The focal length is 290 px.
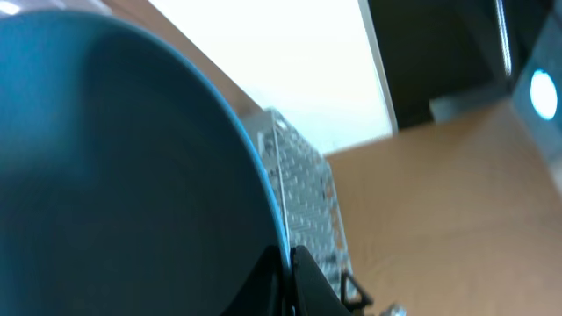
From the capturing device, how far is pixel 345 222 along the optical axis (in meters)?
1.136

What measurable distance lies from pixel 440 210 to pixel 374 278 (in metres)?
0.336

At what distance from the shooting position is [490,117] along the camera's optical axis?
1018mm

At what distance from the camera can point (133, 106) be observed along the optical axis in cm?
12.3

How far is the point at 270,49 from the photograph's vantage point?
690 mm

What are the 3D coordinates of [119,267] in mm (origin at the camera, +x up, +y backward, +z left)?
(-52, -135, 78)

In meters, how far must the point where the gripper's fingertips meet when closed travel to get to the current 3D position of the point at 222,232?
0.033

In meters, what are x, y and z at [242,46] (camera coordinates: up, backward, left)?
(0.265, -0.671, 0.095)

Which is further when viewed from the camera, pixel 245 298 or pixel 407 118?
pixel 407 118

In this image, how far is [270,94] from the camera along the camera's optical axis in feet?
2.765

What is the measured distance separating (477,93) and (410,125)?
262 millimetres

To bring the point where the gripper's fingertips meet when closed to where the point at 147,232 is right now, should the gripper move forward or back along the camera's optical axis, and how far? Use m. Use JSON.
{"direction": "forward", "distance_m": 0.037}

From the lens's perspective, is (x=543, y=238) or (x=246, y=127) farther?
(x=543, y=238)

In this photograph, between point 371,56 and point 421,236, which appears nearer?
point 371,56

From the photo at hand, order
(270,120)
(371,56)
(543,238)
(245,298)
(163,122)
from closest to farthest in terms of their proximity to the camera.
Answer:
1. (245,298)
2. (163,122)
3. (270,120)
4. (371,56)
5. (543,238)

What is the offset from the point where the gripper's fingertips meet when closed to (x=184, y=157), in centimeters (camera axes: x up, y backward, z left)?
(3.4, -2.7, 4.1)

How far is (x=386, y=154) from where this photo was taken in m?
1.152

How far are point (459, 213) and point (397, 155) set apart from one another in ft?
0.977

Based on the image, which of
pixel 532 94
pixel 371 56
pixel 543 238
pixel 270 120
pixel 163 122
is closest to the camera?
pixel 163 122

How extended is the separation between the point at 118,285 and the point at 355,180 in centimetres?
110.6

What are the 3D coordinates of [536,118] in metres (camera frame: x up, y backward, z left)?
(0.132, -0.919, -0.827)

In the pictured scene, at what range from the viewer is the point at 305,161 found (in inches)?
32.80

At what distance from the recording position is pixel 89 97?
125 mm

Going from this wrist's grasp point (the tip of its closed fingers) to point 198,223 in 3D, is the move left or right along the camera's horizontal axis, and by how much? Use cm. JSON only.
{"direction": "left", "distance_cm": 3.6}

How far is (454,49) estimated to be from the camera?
1.024 meters

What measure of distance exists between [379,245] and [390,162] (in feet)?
1.056

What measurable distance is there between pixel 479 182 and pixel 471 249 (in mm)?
228
